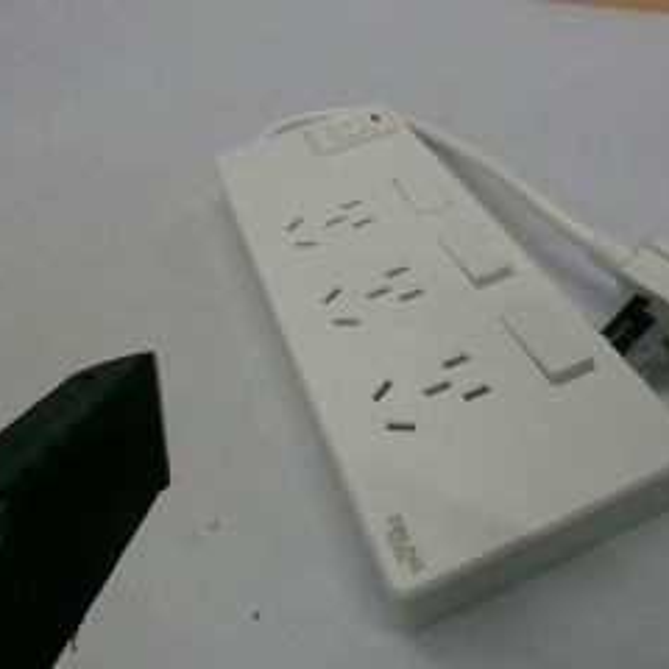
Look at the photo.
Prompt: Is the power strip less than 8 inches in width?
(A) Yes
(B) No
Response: A

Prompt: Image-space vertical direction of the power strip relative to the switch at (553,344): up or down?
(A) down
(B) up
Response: A

